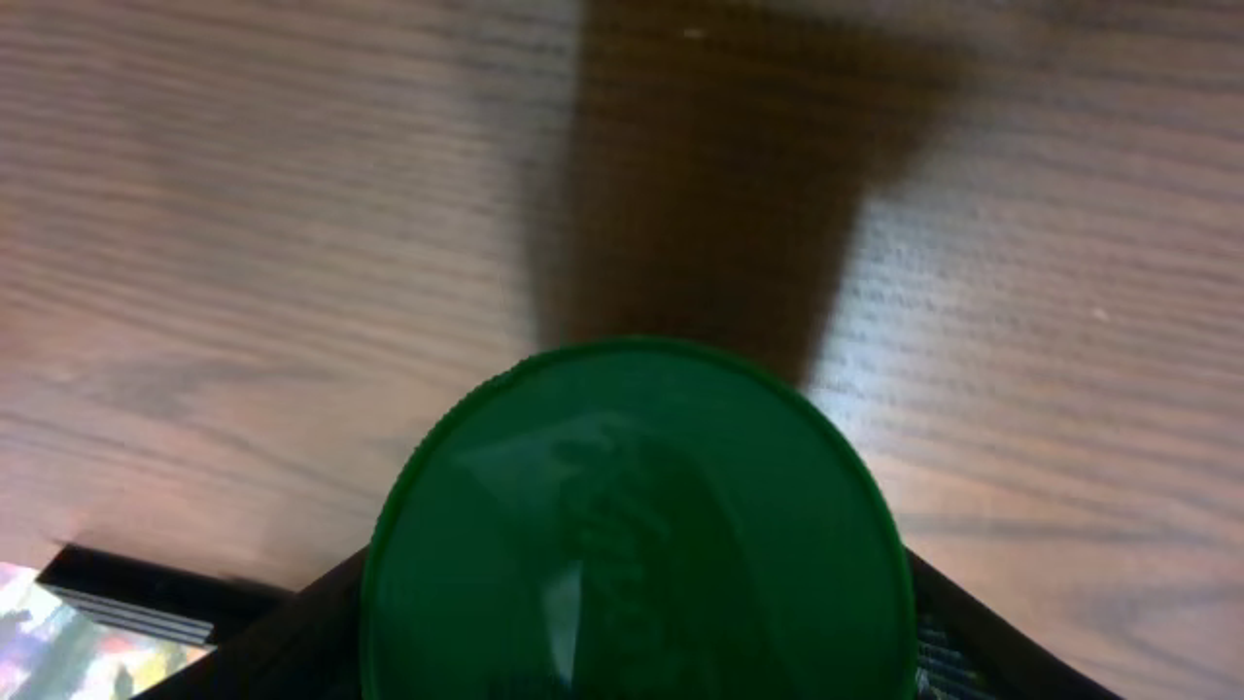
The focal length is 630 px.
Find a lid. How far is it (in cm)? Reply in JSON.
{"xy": [636, 547], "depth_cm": 7.4}
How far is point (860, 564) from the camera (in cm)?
7.4
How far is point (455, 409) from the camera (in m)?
0.080
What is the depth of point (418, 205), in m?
0.125
